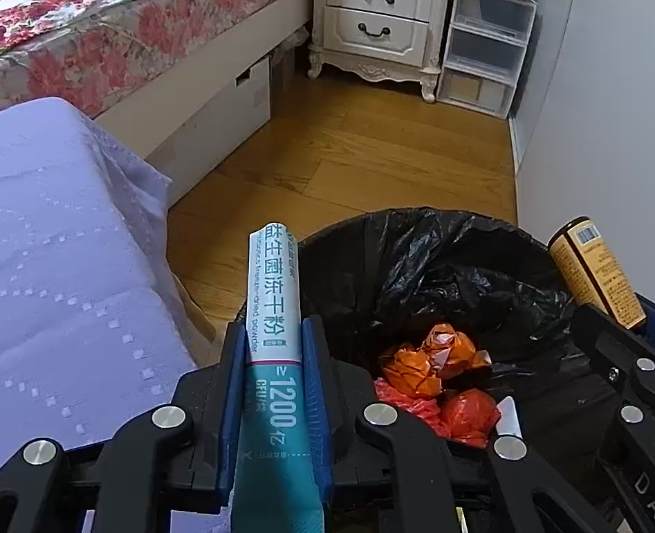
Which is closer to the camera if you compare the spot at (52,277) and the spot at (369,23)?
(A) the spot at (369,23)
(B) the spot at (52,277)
(B)
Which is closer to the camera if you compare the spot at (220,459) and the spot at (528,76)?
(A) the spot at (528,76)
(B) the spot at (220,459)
(B)
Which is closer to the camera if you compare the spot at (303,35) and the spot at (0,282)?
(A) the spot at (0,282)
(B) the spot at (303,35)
(A)
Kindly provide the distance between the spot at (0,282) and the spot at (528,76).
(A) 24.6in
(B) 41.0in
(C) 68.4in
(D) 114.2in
(C)
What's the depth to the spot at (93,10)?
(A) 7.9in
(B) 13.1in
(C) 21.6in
(C)
